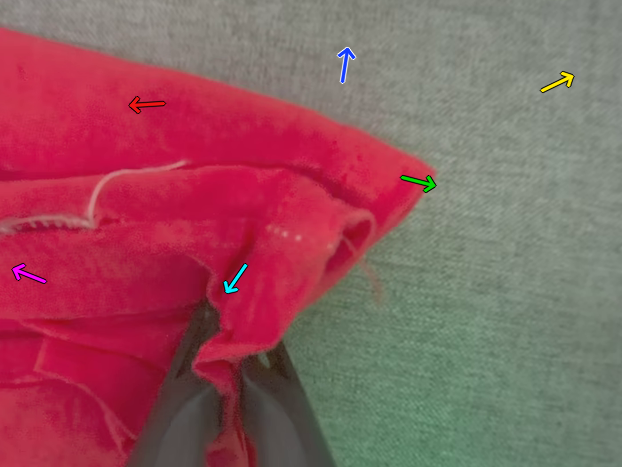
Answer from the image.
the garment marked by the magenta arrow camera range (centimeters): 8
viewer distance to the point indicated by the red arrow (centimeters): 8
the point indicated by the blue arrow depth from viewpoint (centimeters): 9
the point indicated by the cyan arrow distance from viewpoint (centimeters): 8
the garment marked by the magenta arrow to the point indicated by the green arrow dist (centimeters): 9
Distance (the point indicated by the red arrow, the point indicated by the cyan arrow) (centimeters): 4
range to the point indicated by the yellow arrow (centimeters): 10
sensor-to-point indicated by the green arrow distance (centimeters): 10
